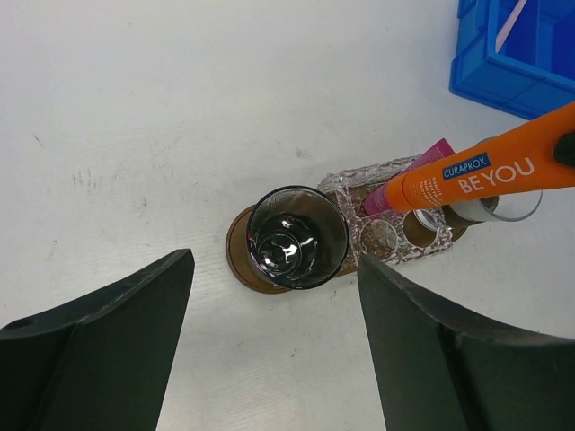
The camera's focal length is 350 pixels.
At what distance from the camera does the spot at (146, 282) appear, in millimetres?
105
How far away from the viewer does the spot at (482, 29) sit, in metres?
0.454
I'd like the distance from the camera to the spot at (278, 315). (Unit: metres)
0.393
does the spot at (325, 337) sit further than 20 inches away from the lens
nope
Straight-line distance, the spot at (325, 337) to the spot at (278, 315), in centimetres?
5.9
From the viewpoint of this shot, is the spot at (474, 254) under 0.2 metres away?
nope
